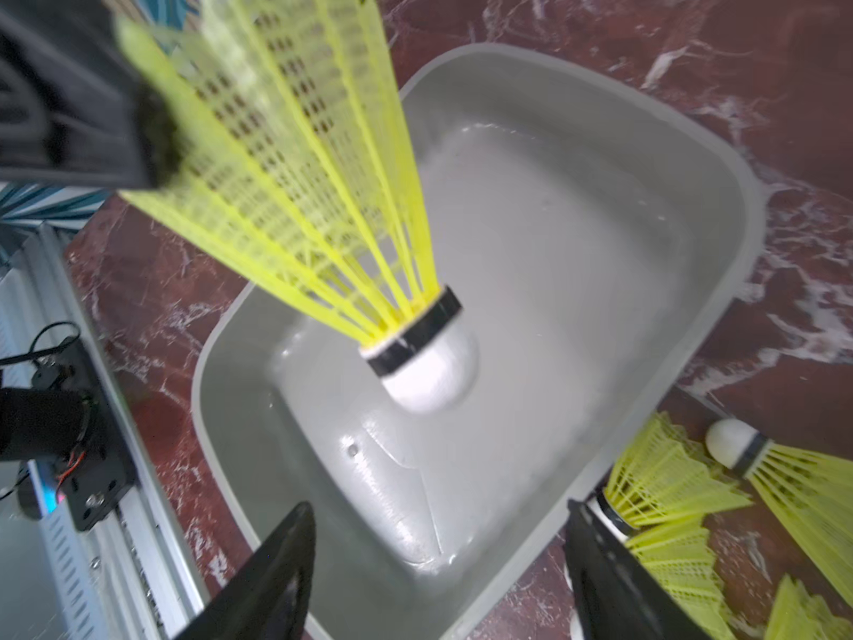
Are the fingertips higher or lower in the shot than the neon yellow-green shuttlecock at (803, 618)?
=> The fingertips are higher in the shot.
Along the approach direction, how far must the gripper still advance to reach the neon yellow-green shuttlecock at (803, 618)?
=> Estimated 0.030 m.
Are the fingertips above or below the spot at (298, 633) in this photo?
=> The fingertips appear above the spot at (298, 633) in the photo.
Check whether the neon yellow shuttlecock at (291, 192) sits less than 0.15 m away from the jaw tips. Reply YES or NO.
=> YES.
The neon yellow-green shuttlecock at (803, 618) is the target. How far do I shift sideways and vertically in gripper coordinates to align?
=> To center the neon yellow-green shuttlecock at (803, 618) on the tool axis, the gripper moves 0.170 m to the right and 0.105 m down.
